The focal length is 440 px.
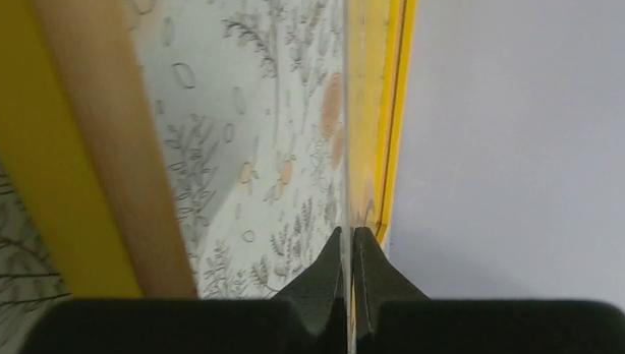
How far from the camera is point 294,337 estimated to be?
0.125 ft

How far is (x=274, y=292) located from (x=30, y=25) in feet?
0.603

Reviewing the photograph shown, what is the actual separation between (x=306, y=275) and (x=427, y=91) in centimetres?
45.8

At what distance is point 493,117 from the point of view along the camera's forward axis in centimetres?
50.8

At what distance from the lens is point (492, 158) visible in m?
0.556

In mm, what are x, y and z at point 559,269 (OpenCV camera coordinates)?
(409, 153, 684)

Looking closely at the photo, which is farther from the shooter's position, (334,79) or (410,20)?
(410,20)

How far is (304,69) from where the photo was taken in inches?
7.84

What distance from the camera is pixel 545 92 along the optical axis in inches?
17.99

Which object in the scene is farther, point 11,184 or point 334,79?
point 334,79

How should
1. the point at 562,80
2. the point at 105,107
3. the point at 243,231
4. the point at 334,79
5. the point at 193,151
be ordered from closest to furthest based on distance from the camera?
the point at 105,107, the point at 193,151, the point at 243,231, the point at 334,79, the point at 562,80

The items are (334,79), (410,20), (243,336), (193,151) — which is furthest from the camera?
(410,20)

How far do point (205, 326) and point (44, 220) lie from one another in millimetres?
63

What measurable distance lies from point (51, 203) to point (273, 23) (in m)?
0.106

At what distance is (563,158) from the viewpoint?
1.682 feet

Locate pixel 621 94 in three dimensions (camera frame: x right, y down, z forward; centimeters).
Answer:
(32.4, -8.7, 42.4)

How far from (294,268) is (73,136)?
192 millimetres

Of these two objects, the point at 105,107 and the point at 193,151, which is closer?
the point at 105,107

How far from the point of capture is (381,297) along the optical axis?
83 mm

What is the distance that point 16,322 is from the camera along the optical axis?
0.087 meters

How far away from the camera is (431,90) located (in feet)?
1.683

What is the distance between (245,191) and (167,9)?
0.077 metres

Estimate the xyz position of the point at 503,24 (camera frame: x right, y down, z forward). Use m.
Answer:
(0.192, -0.154, 0.421)
